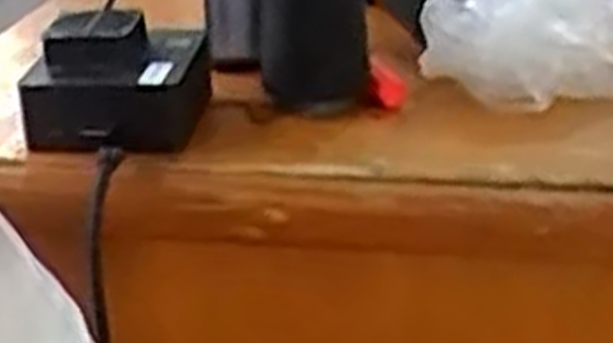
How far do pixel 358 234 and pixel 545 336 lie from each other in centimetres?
8.6

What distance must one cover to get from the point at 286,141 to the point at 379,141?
0.142 ft

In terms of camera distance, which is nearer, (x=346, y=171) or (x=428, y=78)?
(x=346, y=171)

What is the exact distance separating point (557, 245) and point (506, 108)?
97 millimetres

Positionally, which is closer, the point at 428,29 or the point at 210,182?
the point at 210,182

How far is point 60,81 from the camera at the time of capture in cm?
58.8

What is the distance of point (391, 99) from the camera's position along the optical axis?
1.982 feet

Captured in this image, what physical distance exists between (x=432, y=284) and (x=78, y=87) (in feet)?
0.58

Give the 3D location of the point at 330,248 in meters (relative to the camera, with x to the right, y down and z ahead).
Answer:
(0.010, 0.032, 0.544)

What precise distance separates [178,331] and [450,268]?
119mm

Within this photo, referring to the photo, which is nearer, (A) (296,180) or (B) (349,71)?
(A) (296,180)

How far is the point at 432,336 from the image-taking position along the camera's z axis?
1.841 ft

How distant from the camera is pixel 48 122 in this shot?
0.58 m

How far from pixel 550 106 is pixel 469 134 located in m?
0.04

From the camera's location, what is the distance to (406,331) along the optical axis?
561 mm

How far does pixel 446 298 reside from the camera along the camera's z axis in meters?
0.55

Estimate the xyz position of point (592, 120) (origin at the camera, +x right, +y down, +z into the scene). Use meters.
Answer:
(0.122, -0.022, 0.576)

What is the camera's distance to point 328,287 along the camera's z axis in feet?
1.82

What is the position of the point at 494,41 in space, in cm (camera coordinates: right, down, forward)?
(8.4, -5.8, 60.0)

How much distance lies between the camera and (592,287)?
527mm

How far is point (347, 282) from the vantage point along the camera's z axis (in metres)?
0.55
